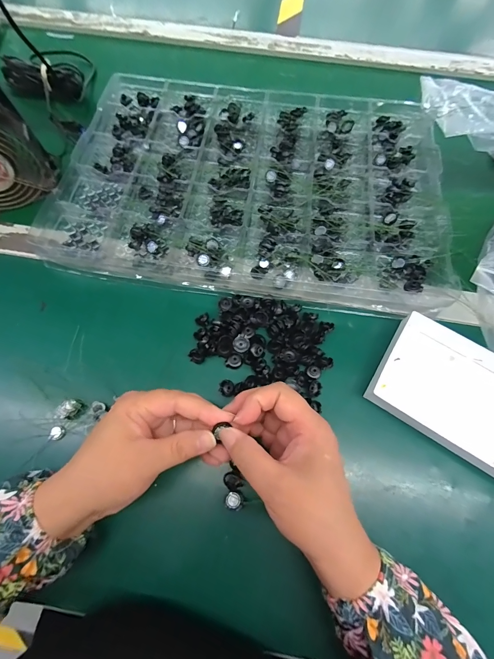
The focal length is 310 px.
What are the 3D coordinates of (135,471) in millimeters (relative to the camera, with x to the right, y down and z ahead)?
(-70, 89, 192)

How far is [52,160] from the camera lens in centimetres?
39.2

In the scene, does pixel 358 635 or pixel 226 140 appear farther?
pixel 226 140

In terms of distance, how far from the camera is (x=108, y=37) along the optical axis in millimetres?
527

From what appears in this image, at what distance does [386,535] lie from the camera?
26.3 centimetres

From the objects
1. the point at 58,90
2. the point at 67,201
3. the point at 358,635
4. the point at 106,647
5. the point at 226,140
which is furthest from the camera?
the point at 58,90

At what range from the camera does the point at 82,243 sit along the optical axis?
33.7 cm

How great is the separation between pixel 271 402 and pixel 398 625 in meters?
0.143

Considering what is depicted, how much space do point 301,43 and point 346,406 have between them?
0.598 m

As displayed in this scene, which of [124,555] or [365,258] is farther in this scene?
[365,258]

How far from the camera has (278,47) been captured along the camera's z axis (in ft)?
1.674

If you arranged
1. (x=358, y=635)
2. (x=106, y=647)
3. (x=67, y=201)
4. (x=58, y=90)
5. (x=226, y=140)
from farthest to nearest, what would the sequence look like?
(x=58, y=90) → (x=226, y=140) → (x=67, y=201) → (x=106, y=647) → (x=358, y=635)

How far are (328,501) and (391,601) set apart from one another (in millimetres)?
65

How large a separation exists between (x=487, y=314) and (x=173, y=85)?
0.477 metres

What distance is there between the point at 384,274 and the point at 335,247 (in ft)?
0.197

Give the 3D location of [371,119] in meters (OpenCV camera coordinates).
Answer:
(0.168, -0.285, 0.414)

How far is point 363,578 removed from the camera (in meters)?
0.182

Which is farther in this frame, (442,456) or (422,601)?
(442,456)

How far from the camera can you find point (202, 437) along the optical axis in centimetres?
21.1

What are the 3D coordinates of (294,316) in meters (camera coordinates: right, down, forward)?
(0.050, -0.014, 0.323)

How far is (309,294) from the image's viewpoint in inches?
13.36

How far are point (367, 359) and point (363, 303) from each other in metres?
0.062

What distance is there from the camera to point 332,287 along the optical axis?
0.336 meters
